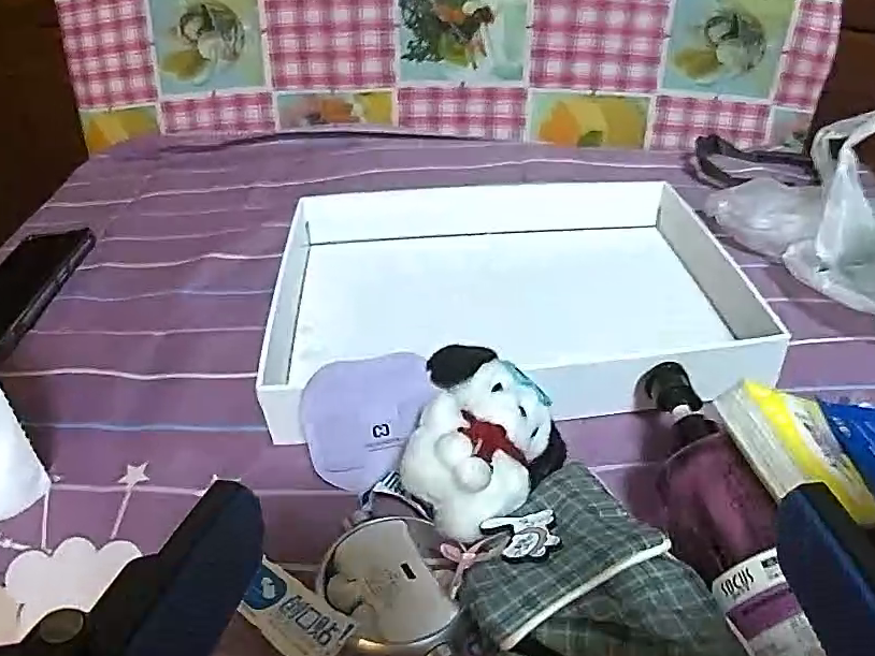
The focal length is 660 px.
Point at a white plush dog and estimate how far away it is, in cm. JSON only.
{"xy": [487, 441], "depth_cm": 24.3}
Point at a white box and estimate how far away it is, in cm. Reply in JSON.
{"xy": [588, 286], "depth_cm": 42.4}
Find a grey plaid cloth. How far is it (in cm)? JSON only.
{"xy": [612, 625], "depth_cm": 18.3}
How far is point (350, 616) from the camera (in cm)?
21.3
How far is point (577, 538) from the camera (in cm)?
21.7
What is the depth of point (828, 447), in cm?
23.5
